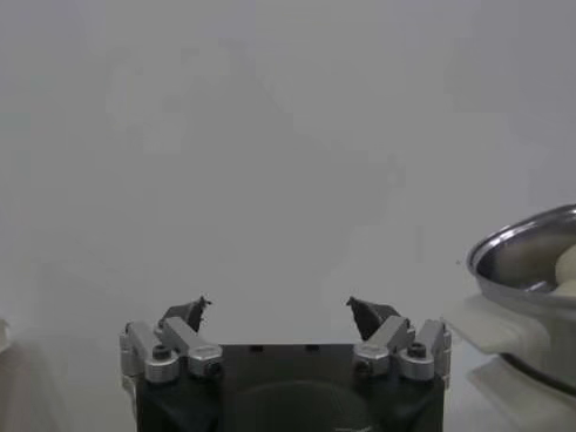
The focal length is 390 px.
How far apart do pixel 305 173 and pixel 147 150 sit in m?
0.265

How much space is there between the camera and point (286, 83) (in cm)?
62.6

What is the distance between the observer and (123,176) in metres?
0.625

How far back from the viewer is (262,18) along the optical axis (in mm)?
612

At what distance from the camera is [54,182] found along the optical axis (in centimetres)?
61.7

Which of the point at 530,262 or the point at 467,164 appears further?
the point at 467,164

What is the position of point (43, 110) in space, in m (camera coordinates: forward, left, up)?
(0.603, 0.403, 0.173)

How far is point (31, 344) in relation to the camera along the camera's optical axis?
0.646 m

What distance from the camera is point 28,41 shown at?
0.590 m

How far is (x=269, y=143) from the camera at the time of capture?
0.635m

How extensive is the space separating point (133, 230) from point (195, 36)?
333mm

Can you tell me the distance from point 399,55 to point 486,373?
0.486 meters

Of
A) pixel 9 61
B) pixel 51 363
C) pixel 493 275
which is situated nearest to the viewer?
pixel 493 275

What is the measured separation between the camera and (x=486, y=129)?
2.143 feet

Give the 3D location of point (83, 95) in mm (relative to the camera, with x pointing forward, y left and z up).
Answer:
(605, 335, 197)

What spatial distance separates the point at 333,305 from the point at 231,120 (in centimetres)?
35.9
